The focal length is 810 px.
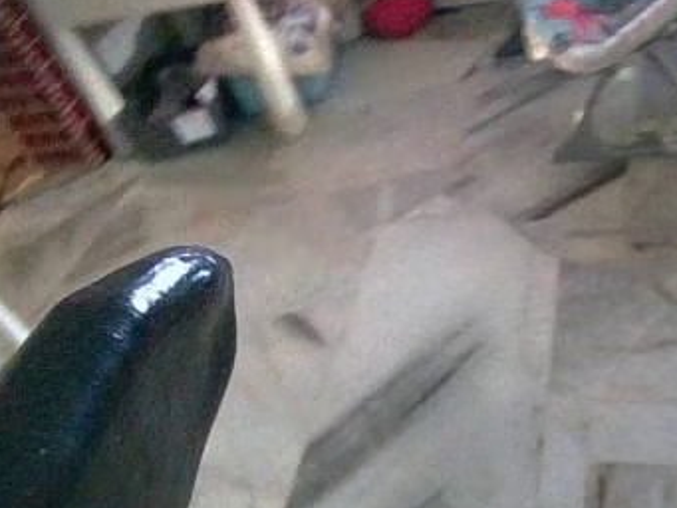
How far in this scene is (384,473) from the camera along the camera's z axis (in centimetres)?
101.3

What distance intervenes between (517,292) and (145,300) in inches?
43.77

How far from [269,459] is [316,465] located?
0.072 meters

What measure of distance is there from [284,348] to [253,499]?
0.831 ft

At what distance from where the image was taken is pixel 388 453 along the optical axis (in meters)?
1.030

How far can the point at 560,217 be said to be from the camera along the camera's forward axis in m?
1.241

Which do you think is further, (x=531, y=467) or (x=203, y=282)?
(x=531, y=467)

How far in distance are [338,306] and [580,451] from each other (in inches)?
18.33

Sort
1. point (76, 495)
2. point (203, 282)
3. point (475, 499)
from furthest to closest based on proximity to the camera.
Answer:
point (475, 499) → point (203, 282) → point (76, 495)

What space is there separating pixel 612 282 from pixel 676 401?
0.222 meters

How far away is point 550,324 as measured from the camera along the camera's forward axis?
108.9cm

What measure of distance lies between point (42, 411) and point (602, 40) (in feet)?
4.234

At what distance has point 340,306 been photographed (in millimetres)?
1268

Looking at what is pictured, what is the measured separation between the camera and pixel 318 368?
3.890 ft

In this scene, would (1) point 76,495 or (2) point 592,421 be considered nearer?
(1) point 76,495

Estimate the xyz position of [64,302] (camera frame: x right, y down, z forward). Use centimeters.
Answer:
(-2.6, 0.5, 8.2)

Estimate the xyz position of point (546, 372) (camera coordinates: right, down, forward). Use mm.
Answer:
(271, 154, 1032)

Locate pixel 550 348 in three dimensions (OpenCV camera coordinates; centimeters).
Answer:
(28.4, 12.6, 105.9)

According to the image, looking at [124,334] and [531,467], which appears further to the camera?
[531,467]

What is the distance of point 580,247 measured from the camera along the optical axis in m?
1.177

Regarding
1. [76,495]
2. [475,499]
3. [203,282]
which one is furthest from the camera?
[475,499]

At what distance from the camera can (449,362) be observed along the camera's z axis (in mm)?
1106

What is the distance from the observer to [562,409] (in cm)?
98.2
